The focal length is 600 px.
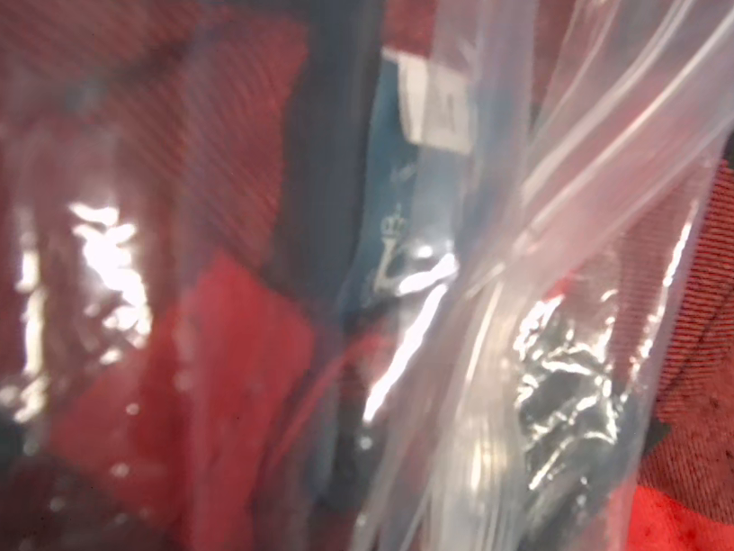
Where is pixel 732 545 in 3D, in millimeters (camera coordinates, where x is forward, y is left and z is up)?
(119, -76, -52)

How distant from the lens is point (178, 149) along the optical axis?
6.6 centimetres

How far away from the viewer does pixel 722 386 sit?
0.11 metres

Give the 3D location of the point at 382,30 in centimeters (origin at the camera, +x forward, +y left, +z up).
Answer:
(6.9, -0.2, 2.7)

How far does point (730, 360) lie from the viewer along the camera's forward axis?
10.9cm

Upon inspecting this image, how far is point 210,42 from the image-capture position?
64 millimetres

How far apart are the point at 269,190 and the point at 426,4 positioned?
0.091 feet

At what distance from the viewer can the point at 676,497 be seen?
0.12m

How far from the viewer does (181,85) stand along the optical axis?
2.51 inches

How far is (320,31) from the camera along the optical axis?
0.07 meters

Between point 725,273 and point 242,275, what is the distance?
83 millimetres

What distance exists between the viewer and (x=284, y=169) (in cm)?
7.1

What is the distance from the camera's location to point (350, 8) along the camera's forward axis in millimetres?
68

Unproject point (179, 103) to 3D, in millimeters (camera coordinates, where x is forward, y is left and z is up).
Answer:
(64, 19, 17)
